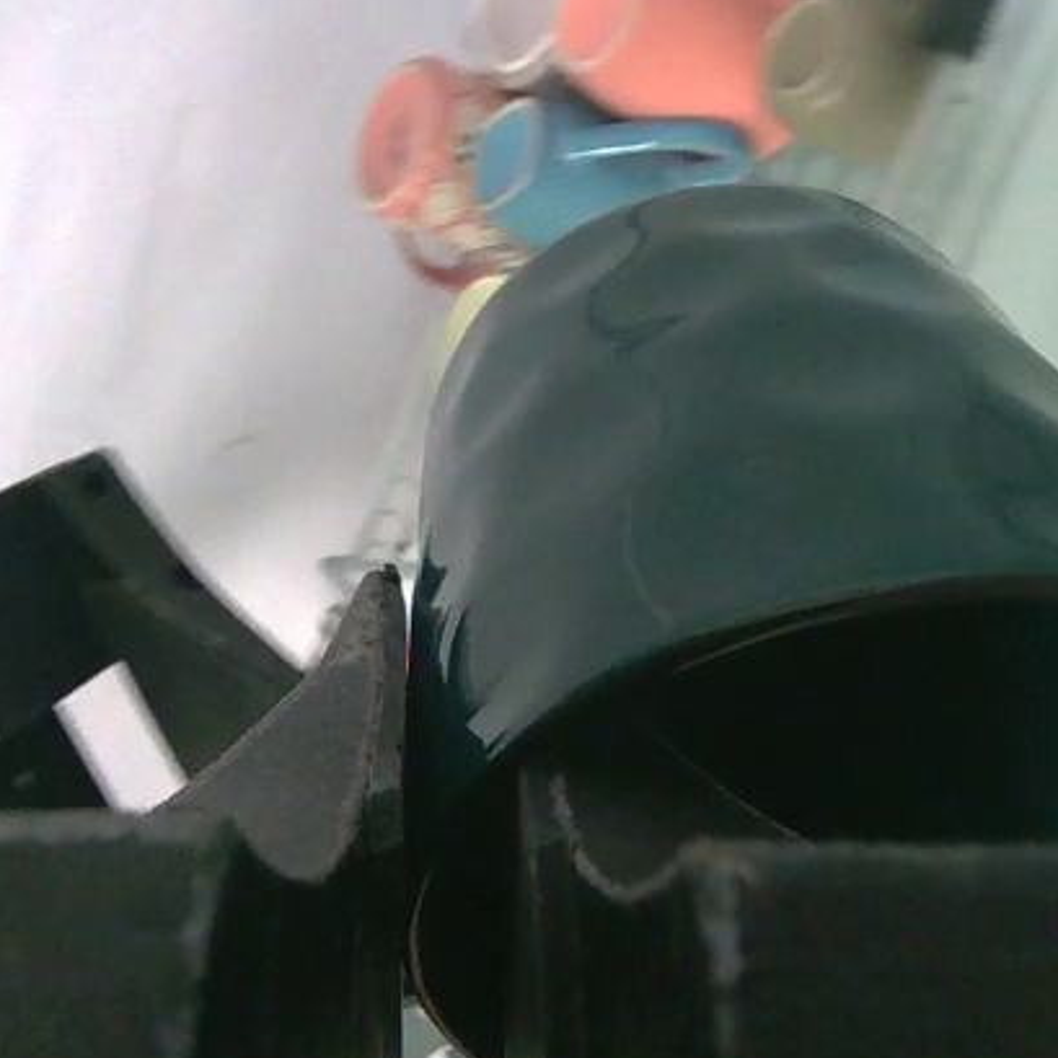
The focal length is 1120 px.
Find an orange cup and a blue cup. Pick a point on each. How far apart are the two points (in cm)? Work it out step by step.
Orange cup: pixel (668, 9), depth ≈ 45.2 cm
Blue cup: pixel (567, 164), depth ≈ 49.4 cm
Offset in the image plane ≈ 6.4 cm
Depth offset = 49.4 − 45.2 = 4.2 cm
Total distance = √(offset in the image plane² + depth offset²) = √(6.4² + 4.2²) = 7.7 cm
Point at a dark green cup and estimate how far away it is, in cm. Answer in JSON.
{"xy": [805, 539], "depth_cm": 9.1}
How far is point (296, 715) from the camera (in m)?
0.095
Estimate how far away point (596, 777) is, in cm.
8.3
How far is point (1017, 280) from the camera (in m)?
0.452
